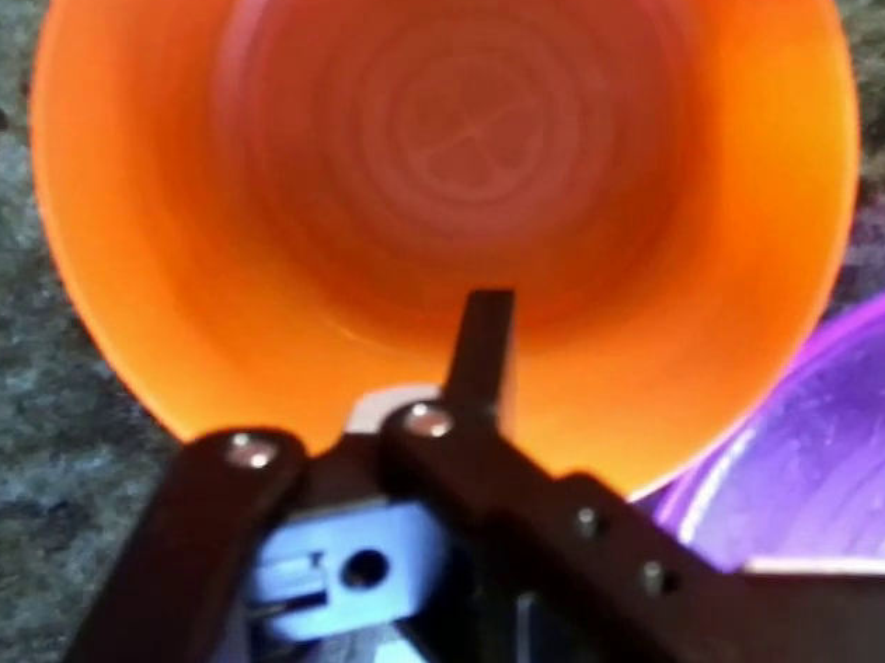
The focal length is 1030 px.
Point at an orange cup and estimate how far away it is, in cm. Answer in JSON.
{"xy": [443, 66], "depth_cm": 19.1}
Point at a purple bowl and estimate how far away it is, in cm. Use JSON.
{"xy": [880, 440], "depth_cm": 21.6}
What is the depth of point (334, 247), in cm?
19.8
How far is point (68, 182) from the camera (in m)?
0.149
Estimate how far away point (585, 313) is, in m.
0.198
